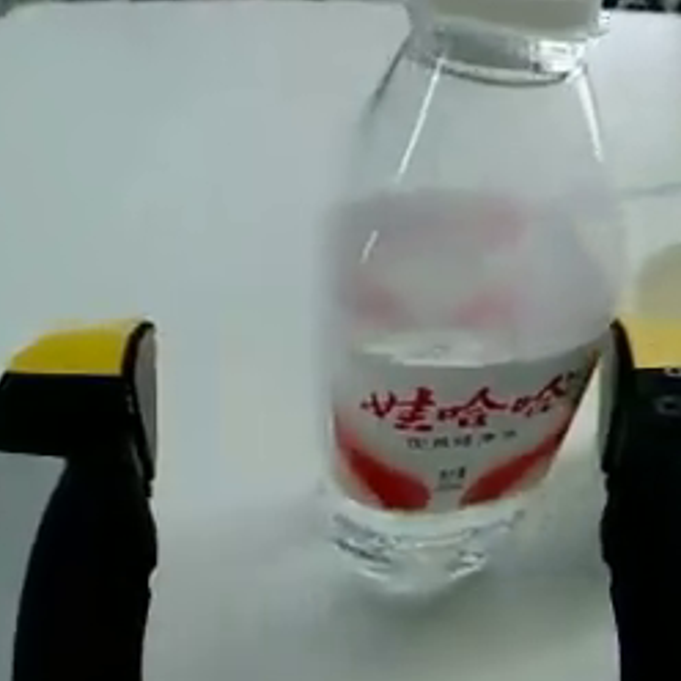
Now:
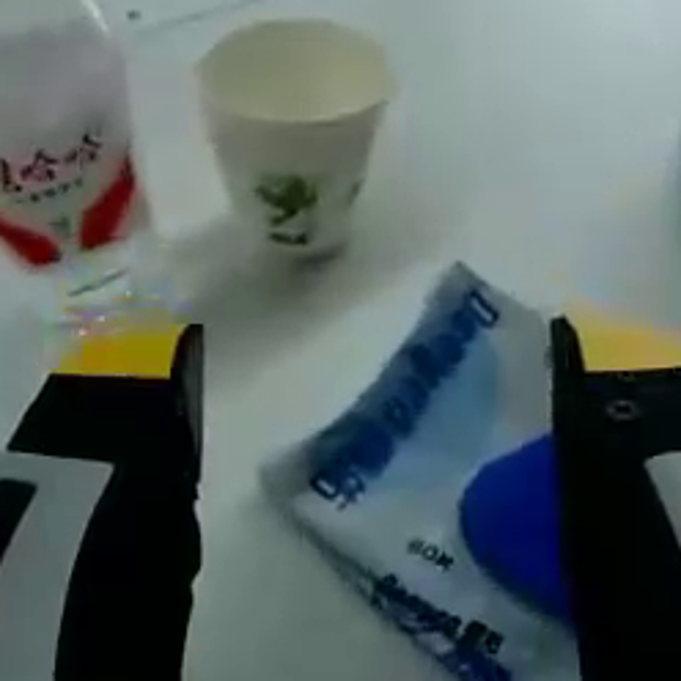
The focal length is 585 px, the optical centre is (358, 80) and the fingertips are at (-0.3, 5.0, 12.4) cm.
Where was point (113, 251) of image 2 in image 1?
[488, 507]
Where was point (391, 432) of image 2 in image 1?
out of view
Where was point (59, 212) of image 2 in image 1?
[459, 463]
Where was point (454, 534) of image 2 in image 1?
out of view
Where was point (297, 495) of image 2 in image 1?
out of view
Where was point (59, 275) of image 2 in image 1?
[406, 519]
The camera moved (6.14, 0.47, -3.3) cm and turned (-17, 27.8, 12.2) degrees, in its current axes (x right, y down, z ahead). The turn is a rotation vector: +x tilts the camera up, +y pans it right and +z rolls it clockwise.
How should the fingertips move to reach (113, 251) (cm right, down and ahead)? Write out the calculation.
Match in image 1: (488, 507)
Lens distortion: too large to triangulate
Depth ≈ 15.7 cm
Right of the camera ≈ -7.3 cm
Down from the camera ≈ 5.1 cm
From the fingertips = (right, down, depth) − fingertips = (-7.3, 5.1, 15.7) − (-0.3, 5.0, 12.4) = (-7.0, 0.1, 3.3) cm
Between the fingers? no
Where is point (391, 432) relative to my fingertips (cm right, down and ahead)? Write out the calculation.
Match in image 1: out of view, so can't triangulate
Depth ≈ 15.8 cm
Right of the camera ≈ 1.0 cm
Down from the camera ≈ 11.0 cm
From the fingertips = (right, down, depth) − fingertips = (1.0, 11.0, 15.8) − (-0.3, 5.0, 12.4) = (1.3, 6.0, 3.4) cm
Between the fingers? no
